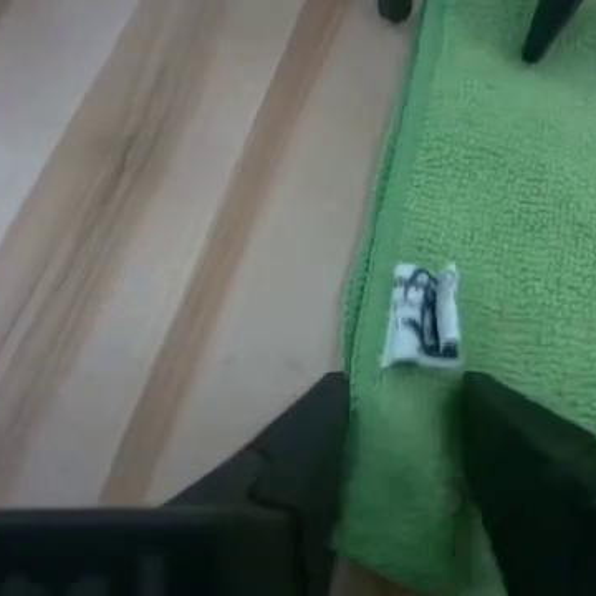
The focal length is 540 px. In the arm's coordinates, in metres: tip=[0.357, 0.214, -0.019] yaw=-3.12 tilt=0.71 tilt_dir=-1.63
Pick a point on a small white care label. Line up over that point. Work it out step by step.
Small white care label: pixel (421, 315)
Where the gripper would land: (398, 393)
Error right in the picture ≈ 0.005 m
Error up in the picture ≈ 0.017 m
Picture right, in the arm's axes = (cos(yaw), sin(yaw)) = (cos(-3.12), sin(-3.12)) = (-1.000, -0.022)
Picture up, in the arm's axes = (-sin(yaw), cos(yaw)) = (0.022, -1.000)
Move = error right × picture right + error up × picture up = 0.005 × (-1.000, -0.022) + 0.017 × (0.022, -1.000) = (-0.005, -0.017) m
Target = tip + move = (0.357, 0.214) + (-0.005, -0.017) = (0.352, 0.197) m
Length of the move = √((-0.005)² + (-0.017)²) = 0.018 m
Lined up to begin with (within 0.02 m)? 0.018 < 0.02, so yes
